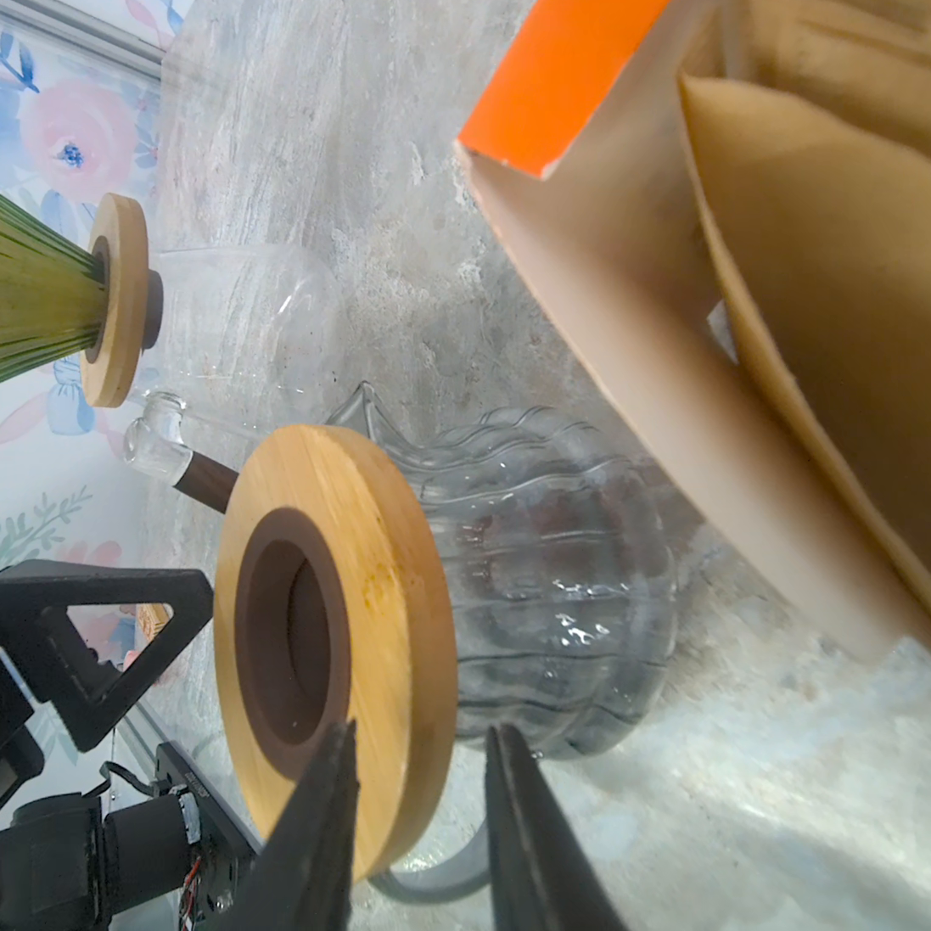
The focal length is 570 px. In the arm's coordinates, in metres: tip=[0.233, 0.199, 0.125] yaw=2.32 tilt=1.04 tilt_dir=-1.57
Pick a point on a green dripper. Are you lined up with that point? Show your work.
Green dripper: pixel (10, 300)
Spot straight below the gripper: (720, 656)
Gap right in the image ≈ -0.203 m
Gap up in the image ≈ 0.123 m
Image right, in the arm's axes = (cos(yaw), sin(yaw)) = (cos(2.32), sin(2.32)) = (-0.681, 0.732)
Image up, in the arm's axes = (-sin(yaw), cos(yaw)) = (-0.732, -0.681)
Move = gap right × image right + gap up × image up = -0.203 × (-0.681, 0.732) + 0.123 × (-0.732, -0.681) = (0.048, -0.232) m
New position = tip + move = (0.233, 0.199) + (0.048, -0.232) = (0.281, -0.033) m
Length of the move = √(0.048² + (-0.232)²) = 0.237 m
Lined up (within 0.02 m)? 0.237 ≥ 0.02, so no
